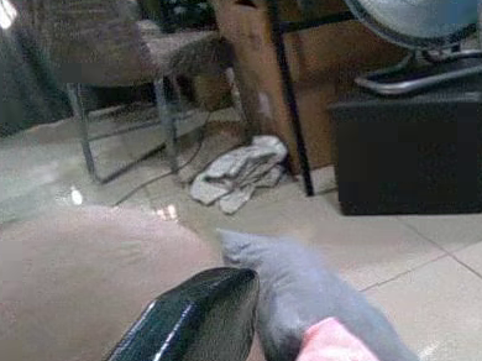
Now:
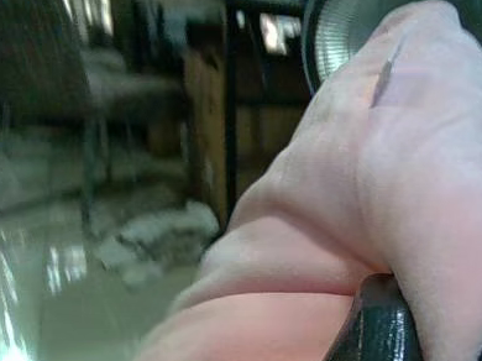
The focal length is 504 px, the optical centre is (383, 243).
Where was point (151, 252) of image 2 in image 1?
[236, 182]
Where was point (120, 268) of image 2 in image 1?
[215, 200]
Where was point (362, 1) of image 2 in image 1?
out of view
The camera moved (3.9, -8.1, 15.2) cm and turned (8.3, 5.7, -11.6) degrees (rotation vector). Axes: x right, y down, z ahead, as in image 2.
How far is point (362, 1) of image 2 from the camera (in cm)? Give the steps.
Match in image 1: out of view, so can't triangulate
Depth by eye ~ 93.6 cm
